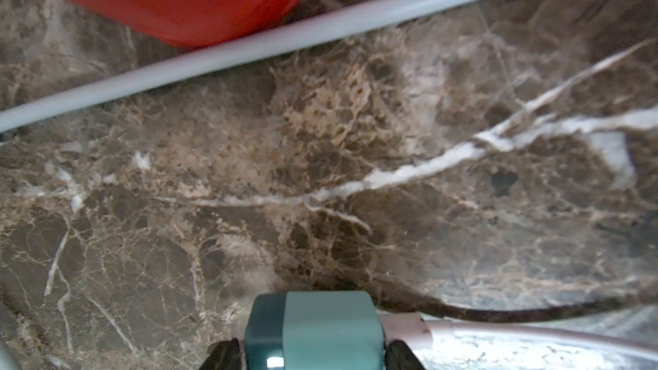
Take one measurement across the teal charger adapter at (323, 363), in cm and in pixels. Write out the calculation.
True size ≈ 4.4 cm
Endpoints: (247, 369), (383, 359)
Size in pixels = √((383 - 247)² + (369 - 359)²) = 136 px
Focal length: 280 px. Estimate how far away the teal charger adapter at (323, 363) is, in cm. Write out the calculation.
Distance from the camera = focal length × true size / size in pixels = 280 × 4.4 / 136 = 9.1 cm
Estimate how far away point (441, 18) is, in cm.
8.8
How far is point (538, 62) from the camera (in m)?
0.085
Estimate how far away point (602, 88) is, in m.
0.083
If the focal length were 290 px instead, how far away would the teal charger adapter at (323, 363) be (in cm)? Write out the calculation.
Distance from the camera = focal length × true size / size in pixels = 290 × 4.4 / 136 = 9.4 cm
